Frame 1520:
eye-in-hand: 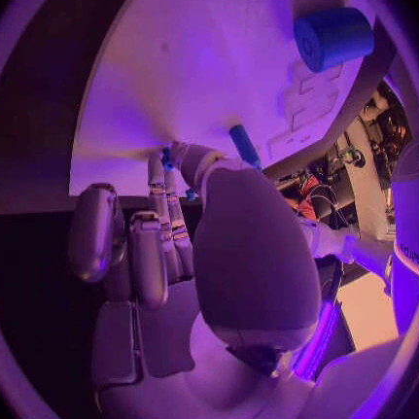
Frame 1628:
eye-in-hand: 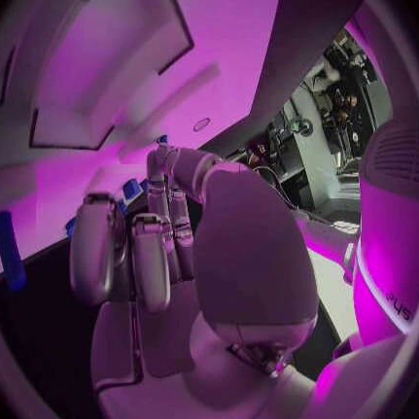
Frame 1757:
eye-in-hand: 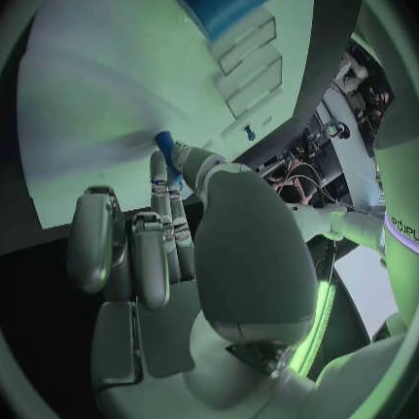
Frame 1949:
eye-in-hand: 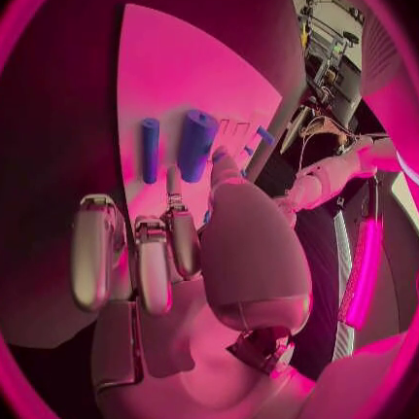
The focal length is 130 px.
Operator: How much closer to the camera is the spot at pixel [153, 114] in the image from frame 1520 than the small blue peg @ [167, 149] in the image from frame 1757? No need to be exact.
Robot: 0.03 meters
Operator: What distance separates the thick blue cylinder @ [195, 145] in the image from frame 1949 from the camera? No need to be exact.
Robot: 0.12 meters
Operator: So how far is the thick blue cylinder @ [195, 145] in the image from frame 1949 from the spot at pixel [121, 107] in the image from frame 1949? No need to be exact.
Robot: 0.07 meters
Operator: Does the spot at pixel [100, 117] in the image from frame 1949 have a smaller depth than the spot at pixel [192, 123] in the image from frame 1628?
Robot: Yes
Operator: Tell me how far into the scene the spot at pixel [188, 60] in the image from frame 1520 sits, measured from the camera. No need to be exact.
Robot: 0.06 meters
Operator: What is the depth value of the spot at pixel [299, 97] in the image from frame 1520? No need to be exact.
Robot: 0.10 meters
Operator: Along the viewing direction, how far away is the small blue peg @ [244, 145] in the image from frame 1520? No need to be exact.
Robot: 0.12 meters
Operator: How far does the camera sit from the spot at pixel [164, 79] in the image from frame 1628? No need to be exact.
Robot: 0.06 meters
